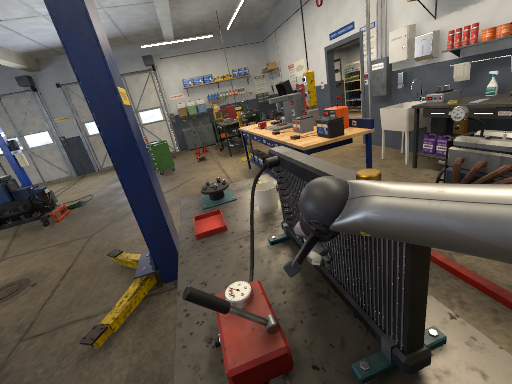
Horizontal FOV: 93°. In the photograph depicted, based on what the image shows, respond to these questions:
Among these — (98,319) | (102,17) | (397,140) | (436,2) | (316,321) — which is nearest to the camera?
(316,321)

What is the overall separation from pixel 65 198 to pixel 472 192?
25.565 ft

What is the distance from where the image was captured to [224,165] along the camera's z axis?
6121 millimetres

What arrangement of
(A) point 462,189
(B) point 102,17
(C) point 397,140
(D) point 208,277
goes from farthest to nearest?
(B) point 102,17, (C) point 397,140, (D) point 208,277, (A) point 462,189

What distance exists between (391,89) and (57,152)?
410.41 inches

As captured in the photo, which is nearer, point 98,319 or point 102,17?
point 98,319

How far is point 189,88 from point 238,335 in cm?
992.6

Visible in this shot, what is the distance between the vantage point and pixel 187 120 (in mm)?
9410

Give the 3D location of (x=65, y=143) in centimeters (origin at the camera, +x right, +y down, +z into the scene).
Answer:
(-670.3, -170.6, 857.8)

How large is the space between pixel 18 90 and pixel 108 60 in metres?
9.36

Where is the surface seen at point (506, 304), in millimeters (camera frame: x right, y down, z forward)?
(1478, 664, 1439)

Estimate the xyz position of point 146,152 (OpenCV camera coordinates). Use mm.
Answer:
(-932, -336, 2074)

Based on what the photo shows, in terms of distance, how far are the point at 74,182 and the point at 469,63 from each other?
32.935 feet

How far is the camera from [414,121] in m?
3.39

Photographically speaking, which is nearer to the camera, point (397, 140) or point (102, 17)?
point (397, 140)

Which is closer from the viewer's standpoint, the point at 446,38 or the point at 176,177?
the point at 446,38

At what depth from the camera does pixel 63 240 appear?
368.5 cm

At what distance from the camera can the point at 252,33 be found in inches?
361.63

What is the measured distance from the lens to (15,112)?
8.02 meters

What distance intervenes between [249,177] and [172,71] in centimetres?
645.6

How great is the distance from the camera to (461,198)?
0.20 m

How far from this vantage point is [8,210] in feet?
14.13

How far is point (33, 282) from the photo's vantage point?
273.9 centimetres
